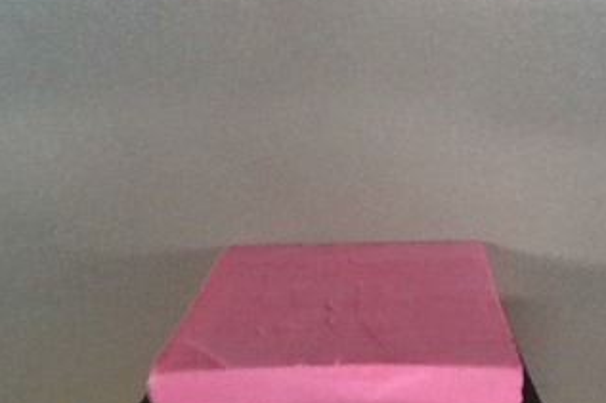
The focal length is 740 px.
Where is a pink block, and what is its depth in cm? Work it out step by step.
Pixel: (337, 381)
Opposite edges: (150, 397), (520, 397)
Apparent size = 520 - 150 = 370 px
Physical size ≈ 5.6 cm
Distance = focal length × physical size / apparent size = 740 × 5.6 / 370 = 11.2 cm
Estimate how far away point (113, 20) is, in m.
0.162
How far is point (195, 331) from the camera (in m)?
0.121
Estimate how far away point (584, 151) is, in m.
0.165
